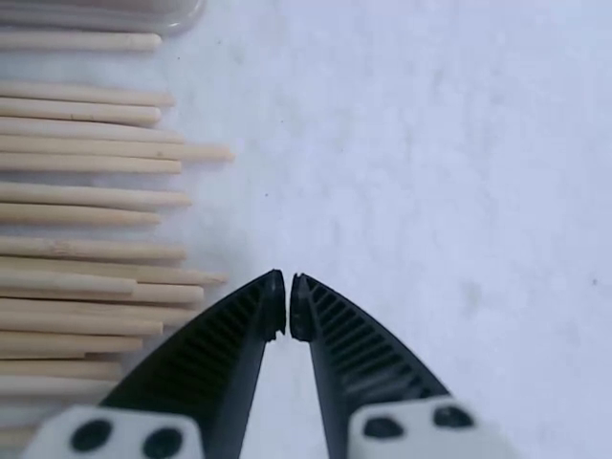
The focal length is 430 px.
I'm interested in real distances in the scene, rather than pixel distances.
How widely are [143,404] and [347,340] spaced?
4.5 centimetres

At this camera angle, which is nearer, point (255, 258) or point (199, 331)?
point (199, 331)

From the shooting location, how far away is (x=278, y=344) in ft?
0.49

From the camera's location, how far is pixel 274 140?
0.526ft

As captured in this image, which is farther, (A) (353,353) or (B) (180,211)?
(B) (180,211)

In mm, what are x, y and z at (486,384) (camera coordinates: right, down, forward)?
(66, 60, 167)

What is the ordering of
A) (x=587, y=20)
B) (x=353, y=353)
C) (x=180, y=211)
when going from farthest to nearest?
1. (x=587, y=20)
2. (x=180, y=211)
3. (x=353, y=353)

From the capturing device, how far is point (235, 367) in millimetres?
94

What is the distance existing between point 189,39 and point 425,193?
0.11 metres

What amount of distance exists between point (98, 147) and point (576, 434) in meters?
0.21

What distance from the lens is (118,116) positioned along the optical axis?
0.15 meters

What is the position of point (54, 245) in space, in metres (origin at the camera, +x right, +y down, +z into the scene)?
(-0.081, 0.005, 0.134)

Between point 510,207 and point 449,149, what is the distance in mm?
35

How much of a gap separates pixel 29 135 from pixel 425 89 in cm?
14.7

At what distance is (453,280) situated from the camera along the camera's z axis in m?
0.17

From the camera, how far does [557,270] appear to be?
0.18 m

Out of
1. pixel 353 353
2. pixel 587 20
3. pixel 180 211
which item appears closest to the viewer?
pixel 353 353

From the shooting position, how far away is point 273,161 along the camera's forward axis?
0.16 m

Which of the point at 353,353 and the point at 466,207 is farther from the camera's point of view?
the point at 466,207

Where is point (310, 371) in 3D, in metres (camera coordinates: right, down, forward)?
(-0.002, 0.050, 0.151)

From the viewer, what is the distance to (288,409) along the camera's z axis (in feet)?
0.49

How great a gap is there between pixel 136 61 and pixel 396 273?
4.78 inches

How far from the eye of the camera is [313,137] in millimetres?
164
